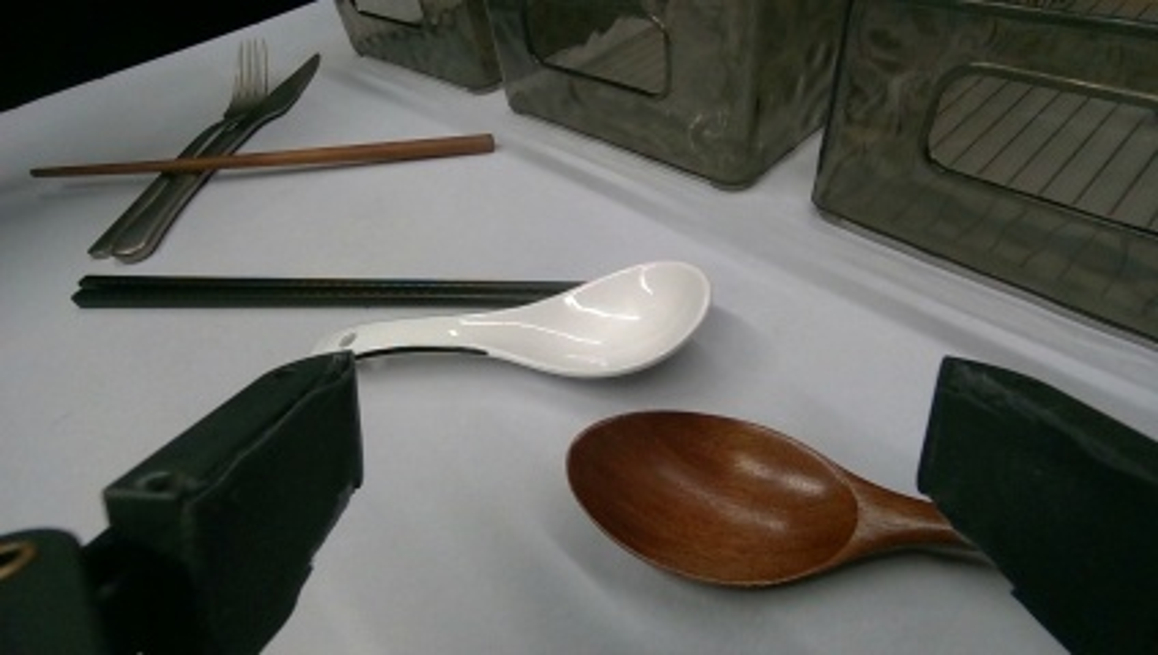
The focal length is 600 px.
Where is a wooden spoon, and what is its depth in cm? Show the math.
Pixel: (725, 498)
Edges: (566, 462), (910, 548)
Apparent span = √((910 - 566)² + (548 - 462)²) = 355 px
True span ≈ 7.6 cm
Depth = focal length × true span / apparent span = 600 × 7.6 / 355 = 12.8 cm
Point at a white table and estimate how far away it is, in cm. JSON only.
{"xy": [452, 544], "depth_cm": 14.8}
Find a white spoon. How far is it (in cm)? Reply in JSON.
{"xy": [547, 320], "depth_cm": 18.4}
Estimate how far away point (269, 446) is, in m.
0.064
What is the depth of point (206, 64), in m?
0.447
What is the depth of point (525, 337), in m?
0.181
